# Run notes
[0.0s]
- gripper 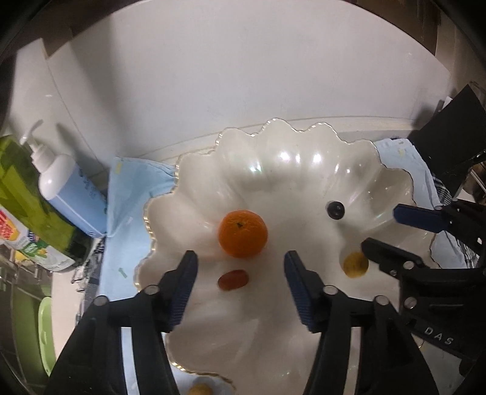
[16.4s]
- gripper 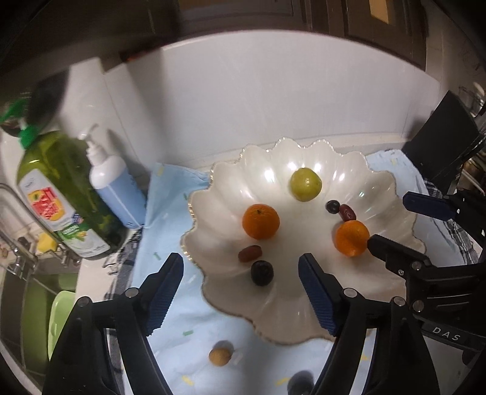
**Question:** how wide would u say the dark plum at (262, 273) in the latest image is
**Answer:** 25 mm

